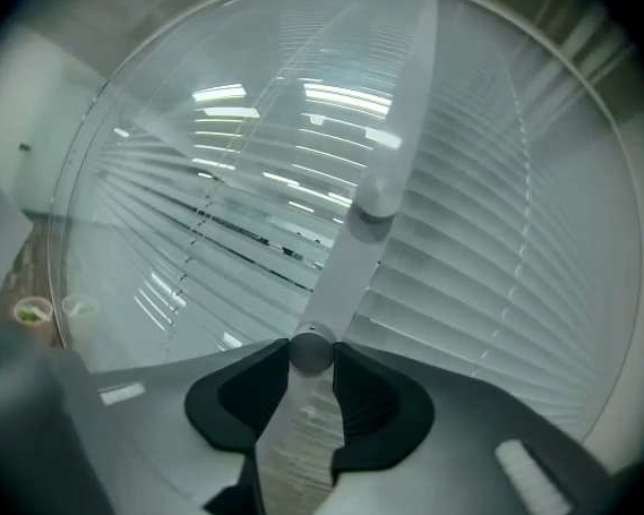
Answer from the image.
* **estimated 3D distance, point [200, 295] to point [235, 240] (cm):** 7.8
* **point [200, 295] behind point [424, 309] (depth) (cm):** 4.5
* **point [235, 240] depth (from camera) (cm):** 16.1
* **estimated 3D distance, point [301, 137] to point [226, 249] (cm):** 13.8
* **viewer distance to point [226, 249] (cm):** 16.2
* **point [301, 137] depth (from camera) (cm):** 15.4
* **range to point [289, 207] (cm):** 15.4
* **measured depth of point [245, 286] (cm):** 15.7
